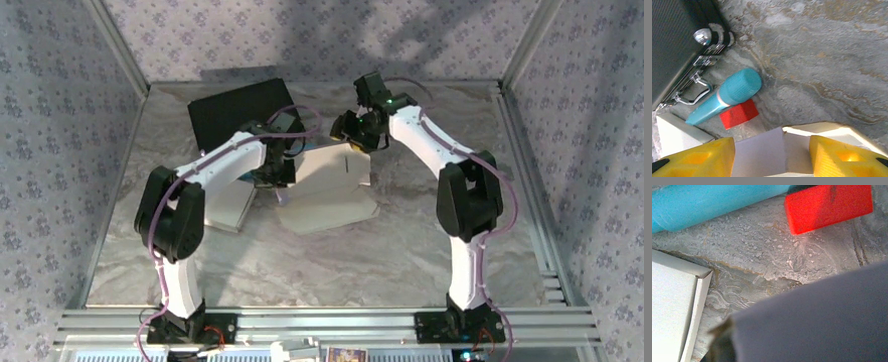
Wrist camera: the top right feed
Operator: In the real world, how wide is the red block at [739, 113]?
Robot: About 2.9 centimetres
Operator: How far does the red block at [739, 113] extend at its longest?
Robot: About 6.7 centimetres
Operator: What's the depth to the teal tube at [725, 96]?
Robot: About 21.4 centimetres
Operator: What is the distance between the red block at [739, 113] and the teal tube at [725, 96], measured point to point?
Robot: About 3.5 centimetres
